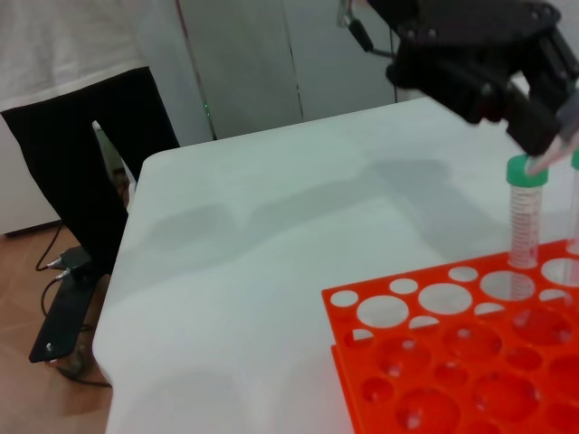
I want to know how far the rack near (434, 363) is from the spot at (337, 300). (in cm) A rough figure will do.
roughly 7 centimetres
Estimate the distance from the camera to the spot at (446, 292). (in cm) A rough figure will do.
roughly 31 centimetres
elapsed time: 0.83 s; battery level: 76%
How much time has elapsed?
0.83 s
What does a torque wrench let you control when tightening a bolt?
It lets you control how much turning force is applied to the bolt.
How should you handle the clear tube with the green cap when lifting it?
Grip gently and lift straight up.
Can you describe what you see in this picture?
A red rack with round holes holds clear tubes with green caps on a white table, with a dark, blurry gripper-like object above it and grey panels behind.
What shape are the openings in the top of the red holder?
The openings are round.
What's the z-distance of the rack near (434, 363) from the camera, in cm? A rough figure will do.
roughly 25 centimetres
